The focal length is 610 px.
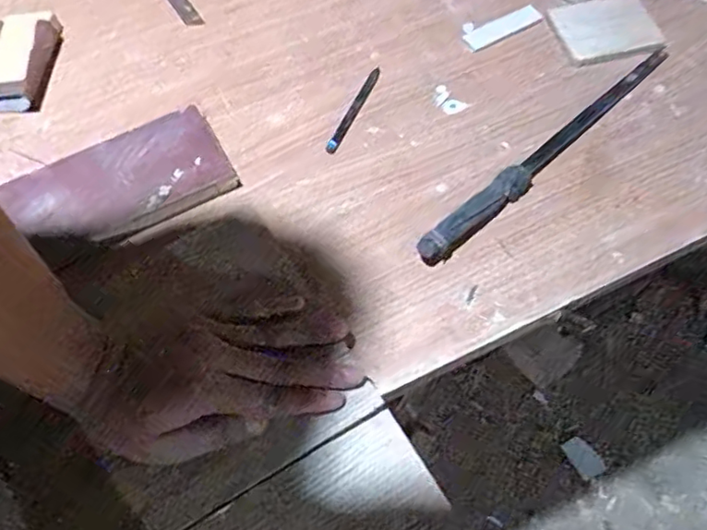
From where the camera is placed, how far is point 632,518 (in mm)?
1007

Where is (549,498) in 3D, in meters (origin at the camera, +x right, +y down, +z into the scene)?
(0.339, 0.403, 1.047)

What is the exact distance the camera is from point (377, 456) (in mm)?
371

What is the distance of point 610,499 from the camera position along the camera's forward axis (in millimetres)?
1029

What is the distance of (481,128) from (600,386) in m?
0.865

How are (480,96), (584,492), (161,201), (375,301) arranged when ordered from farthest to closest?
1. (584,492)
2. (480,96)
3. (161,201)
4. (375,301)

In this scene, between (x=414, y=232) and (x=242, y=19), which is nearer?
(x=414, y=232)

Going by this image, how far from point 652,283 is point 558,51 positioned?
2.334ft

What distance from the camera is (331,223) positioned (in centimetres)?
47.8

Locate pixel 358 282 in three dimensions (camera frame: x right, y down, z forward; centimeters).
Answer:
(0.4, 1.2, 44.3)

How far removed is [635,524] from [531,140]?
79.7 centimetres

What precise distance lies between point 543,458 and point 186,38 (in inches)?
36.95

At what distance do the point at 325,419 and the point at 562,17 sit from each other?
1.399 feet

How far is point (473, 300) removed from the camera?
0.434 metres

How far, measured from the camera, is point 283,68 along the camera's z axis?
572 millimetres

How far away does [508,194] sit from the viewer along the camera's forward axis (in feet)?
1.537

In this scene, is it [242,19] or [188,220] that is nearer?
[188,220]

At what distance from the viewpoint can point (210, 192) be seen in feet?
1.609

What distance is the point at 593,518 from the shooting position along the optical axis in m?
1.019

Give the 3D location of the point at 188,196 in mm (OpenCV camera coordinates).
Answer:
(-132, -55, 485)

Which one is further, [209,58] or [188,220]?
[209,58]

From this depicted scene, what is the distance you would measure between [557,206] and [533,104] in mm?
107

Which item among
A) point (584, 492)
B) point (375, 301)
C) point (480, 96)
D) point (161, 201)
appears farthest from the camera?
point (584, 492)
